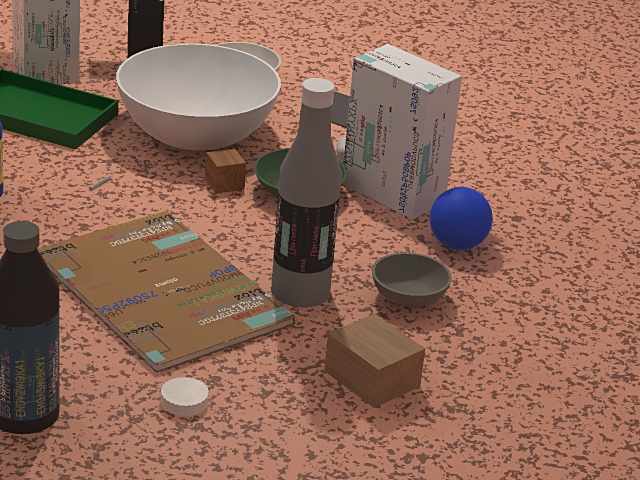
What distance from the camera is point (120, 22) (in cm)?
226.0

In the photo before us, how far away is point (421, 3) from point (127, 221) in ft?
2.381

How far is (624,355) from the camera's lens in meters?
1.688

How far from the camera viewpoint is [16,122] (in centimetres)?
197.2

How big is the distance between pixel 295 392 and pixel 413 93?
0.388m

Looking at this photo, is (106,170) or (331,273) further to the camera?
(106,170)

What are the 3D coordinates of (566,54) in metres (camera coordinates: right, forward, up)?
(0.326, 2.283, 0.245)

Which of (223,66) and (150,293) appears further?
(223,66)

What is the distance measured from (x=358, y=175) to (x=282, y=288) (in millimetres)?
246

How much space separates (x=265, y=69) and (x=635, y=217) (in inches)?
18.15

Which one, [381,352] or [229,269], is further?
[229,269]

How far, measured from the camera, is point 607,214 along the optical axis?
6.315 ft

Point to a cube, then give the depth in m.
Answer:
[225,170], 1.885 m

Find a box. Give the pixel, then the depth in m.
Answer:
(400,129), 1.846 m

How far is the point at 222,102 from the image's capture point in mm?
2052

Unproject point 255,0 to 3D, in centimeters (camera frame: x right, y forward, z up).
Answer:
(-8.8, 235.5, 32.7)

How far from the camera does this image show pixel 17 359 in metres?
1.469

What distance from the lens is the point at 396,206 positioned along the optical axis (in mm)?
1890

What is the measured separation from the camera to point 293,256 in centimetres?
168.8
